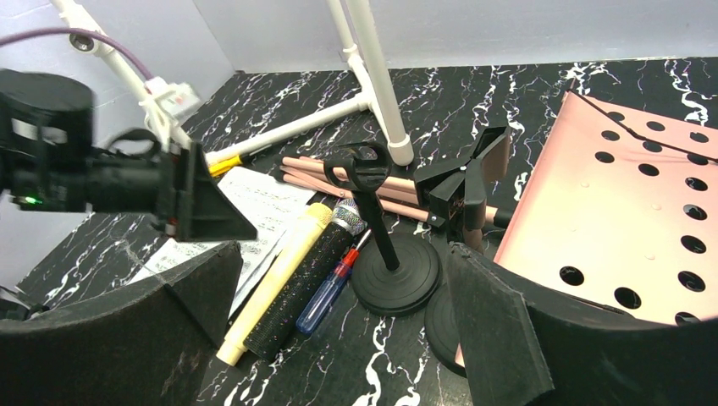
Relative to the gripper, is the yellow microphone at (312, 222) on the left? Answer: yes
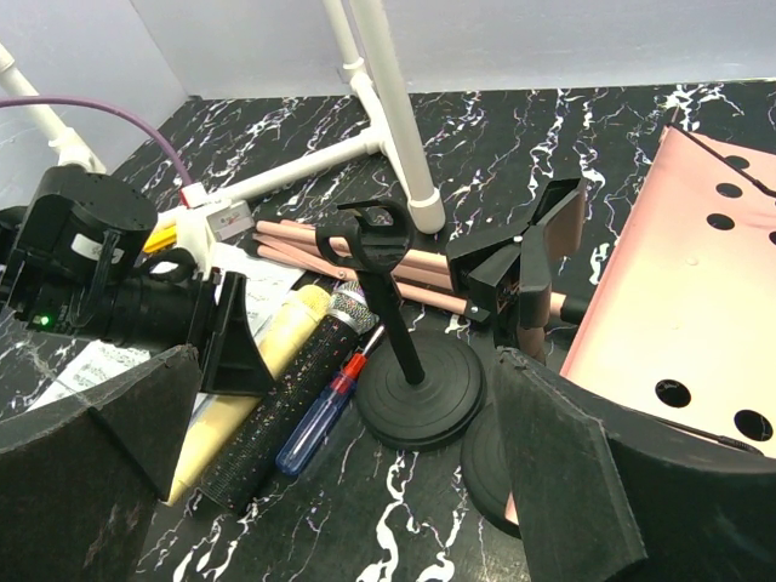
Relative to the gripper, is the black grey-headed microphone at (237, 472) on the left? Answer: yes
